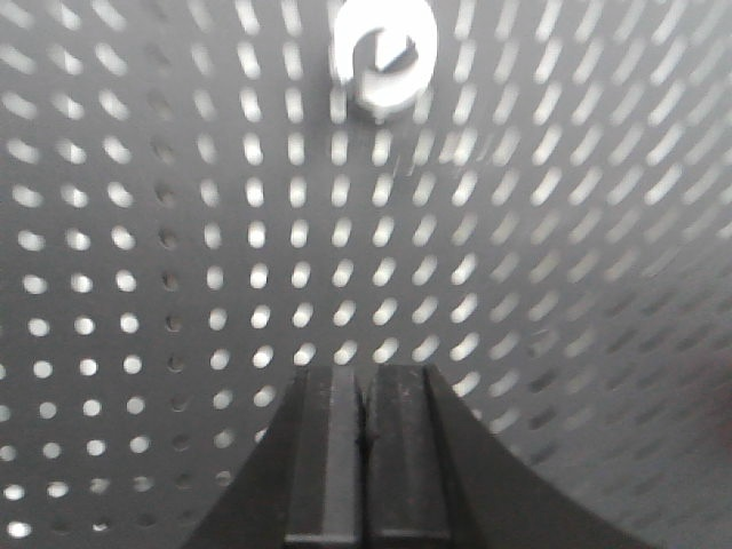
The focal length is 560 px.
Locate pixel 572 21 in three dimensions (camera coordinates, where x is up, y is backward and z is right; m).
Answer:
(0.086, -0.207, 0.075)

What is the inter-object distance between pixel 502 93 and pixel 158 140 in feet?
0.402

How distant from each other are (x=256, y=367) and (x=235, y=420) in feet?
0.070

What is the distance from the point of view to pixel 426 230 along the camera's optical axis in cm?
20.9

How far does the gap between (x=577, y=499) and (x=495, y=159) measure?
14.4 cm

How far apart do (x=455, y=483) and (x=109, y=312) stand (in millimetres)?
160

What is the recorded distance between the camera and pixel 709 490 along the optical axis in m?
0.247

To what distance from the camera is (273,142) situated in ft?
0.648

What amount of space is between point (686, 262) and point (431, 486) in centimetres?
19.0

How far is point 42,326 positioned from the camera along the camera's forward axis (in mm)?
196

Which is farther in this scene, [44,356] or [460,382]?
[460,382]

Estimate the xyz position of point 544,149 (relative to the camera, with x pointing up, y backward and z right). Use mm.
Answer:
(41, -214, 68)

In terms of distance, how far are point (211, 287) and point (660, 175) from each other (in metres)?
0.175

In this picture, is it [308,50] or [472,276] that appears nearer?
[308,50]

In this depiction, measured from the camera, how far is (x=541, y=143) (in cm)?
21.3

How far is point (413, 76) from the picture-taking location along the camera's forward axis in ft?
0.586

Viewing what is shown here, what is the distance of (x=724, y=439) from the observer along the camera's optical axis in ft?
0.795

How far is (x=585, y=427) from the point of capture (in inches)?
9.06

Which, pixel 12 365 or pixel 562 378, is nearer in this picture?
pixel 12 365

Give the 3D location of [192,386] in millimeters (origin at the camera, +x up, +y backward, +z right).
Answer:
(-46, -205, -62)

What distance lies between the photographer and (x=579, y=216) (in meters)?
0.219
